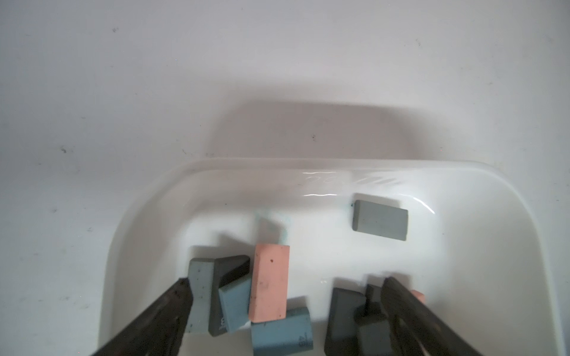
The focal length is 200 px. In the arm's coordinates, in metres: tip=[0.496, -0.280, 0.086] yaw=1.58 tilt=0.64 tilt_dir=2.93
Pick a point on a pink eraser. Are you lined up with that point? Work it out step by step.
Pink eraser: pixel (269, 284)
Spot straight below the gripper: (273, 261)
Offset right in the picture ≈ -0.003 m
Offset up in the picture ≈ -0.013 m
Picture right, in the arm's axes = (cos(yaw), sin(yaw)) = (cos(1.58), sin(1.58)) = (-0.009, 1.000)
Picture up, in the arm's axes = (-sin(yaw), cos(yaw)) = (-1.000, -0.009)
Move = offset right * picture right + offset up * picture up = -0.003 * (-0.009, 1.000) + (-0.013) * (-1.000, -0.009) = (0.013, -0.003) m
Target = tip + move = (0.496, -0.280) + (0.013, -0.003) = (0.509, -0.283) m
Length of the move = sqrt(0.013^2 + (-0.003)^2) = 0.013 m
Lined up (within 0.02 m)? 0.013 < 0.02, so yes
